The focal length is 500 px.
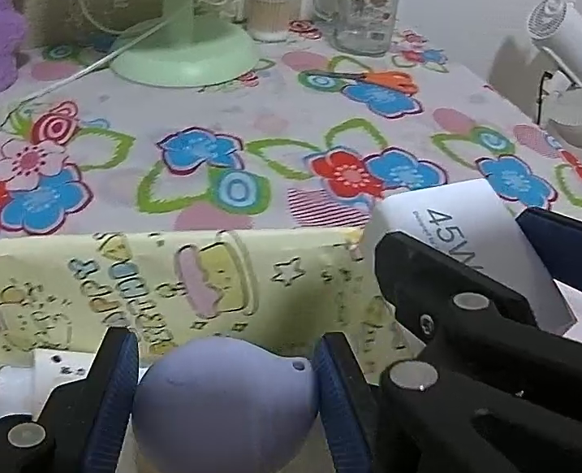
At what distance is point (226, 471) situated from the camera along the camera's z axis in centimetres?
10.5

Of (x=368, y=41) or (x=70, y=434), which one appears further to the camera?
(x=368, y=41)

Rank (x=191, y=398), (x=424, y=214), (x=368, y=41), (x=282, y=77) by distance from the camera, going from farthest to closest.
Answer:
(x=368, y=41) > (x=282, y=77) > (x=424, y=214) > (x=191, y=398)

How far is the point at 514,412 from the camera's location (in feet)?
0.188

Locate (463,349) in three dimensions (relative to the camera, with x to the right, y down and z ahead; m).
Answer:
(0.030, 0.019, 0.081)

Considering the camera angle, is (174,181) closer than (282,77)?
Yes

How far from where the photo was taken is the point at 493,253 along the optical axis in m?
0.136

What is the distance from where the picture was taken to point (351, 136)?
450mm

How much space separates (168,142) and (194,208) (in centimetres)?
9.0

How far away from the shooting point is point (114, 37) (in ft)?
1.842

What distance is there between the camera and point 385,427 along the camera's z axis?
0.069 m

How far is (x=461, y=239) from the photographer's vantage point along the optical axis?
0.447ft

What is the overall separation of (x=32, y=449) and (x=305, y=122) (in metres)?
0.418

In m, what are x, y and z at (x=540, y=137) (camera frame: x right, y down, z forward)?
(0.283, -0.105, 0.505)

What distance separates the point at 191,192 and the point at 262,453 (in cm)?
28.0

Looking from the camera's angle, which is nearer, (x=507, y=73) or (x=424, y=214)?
(x=424, y=214)

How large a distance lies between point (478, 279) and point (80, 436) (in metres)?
0.083

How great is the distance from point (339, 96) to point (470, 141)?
143mm

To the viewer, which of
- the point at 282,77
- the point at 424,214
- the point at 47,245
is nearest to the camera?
the point at 424,214

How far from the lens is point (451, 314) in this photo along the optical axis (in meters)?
0.086

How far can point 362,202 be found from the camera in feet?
1.248

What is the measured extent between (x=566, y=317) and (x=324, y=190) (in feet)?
0.881

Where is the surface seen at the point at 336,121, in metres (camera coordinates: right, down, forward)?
(0.045, -0.108, 0.466)
